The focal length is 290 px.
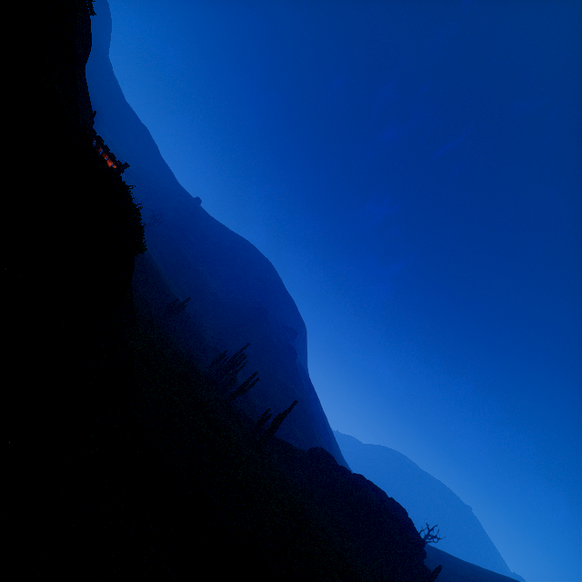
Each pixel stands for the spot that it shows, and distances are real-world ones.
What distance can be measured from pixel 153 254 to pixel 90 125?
53.7m

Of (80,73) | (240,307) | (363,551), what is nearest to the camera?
(80,73)

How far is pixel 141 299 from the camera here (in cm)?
2855

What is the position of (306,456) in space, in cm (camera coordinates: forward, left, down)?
(3017, -165, 1721)

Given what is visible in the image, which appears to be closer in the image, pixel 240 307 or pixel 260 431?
pixel 260 431

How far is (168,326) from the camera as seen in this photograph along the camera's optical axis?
36.8 metres

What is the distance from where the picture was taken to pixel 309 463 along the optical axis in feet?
95.9

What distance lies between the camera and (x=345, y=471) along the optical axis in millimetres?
29578

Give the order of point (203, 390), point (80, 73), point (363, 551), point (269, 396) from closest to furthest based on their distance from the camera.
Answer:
point (80, 73)
point (203, 390)
point (363, 551)
point (269, 396)

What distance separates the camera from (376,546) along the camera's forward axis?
22.0 metres

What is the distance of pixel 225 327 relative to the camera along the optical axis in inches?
2638

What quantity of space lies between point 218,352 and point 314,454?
24017mm

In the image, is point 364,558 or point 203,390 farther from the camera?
point 364,558

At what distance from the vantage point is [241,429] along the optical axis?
63.4ft

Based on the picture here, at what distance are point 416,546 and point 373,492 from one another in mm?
4829

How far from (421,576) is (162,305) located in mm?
38071

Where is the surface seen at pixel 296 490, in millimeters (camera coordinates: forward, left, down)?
(18016, -310, 12358)

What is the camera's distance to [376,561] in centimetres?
2159

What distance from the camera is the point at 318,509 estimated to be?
20219mm

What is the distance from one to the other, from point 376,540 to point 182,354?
832 inches

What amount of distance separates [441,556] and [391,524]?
62.6 metres

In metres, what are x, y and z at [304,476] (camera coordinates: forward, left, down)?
(26.19, -1.19, 16.74)

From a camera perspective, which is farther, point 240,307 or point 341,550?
point 240,307
